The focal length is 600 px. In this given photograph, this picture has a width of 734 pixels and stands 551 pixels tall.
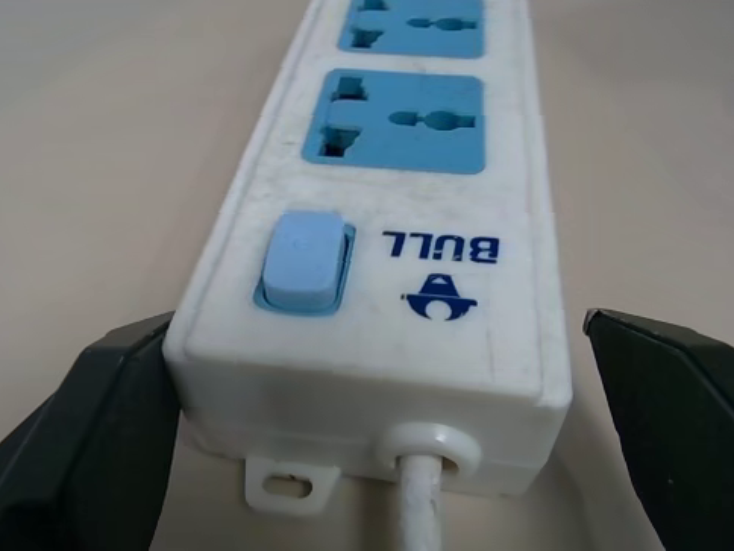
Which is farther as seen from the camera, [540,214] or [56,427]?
[540,214]

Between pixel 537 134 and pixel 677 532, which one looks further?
pixel 537 134

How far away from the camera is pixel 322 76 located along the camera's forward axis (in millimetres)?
125

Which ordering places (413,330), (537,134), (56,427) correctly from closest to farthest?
(56,427) → (413,330) → (537,134)

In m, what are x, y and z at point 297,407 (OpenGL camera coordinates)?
(-0.010, -0.019, -0.085)

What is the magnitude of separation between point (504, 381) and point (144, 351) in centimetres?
4.7

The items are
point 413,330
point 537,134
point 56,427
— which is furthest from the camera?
point 537,134

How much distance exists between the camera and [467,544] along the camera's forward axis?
0.095 meters

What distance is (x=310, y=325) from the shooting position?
0.270 ft

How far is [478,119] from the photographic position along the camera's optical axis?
0.377 ft

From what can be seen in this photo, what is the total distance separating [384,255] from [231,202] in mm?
28

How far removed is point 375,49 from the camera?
5.17 inches

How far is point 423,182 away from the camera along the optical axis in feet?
0.338

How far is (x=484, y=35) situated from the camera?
137 mm

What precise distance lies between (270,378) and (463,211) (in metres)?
0.041

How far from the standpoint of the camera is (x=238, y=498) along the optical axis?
100 millimetres

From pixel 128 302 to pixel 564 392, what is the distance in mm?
91

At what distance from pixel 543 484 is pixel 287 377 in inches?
1.99

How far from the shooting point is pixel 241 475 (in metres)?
0.102

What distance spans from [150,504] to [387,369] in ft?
0.122

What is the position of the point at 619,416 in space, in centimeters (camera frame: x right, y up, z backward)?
(3.9, -2.2, -9.3)

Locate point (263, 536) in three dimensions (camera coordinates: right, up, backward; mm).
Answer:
(-17, -43, -96)
